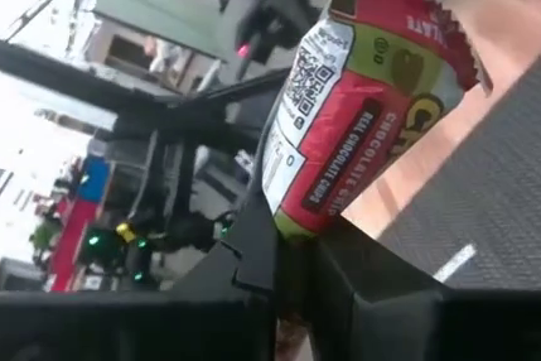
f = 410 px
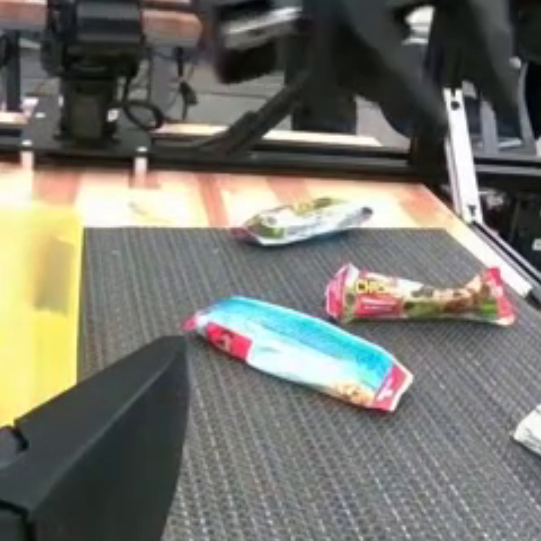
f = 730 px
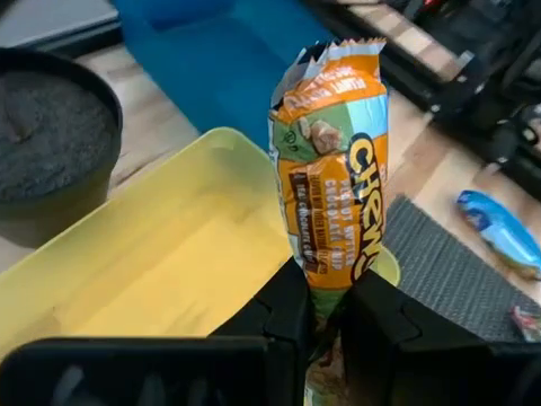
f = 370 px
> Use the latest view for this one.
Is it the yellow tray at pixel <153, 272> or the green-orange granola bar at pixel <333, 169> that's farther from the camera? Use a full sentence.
Between the yellow tray at pixel <153, 272> and the green-orange granola bar at pixel <333, 169>, the more distant from the lens is the yellow tray.
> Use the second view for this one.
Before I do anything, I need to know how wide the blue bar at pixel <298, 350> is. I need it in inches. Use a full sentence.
The estimated width of the blue bar at pixel <298, 350> is 1.6 in.
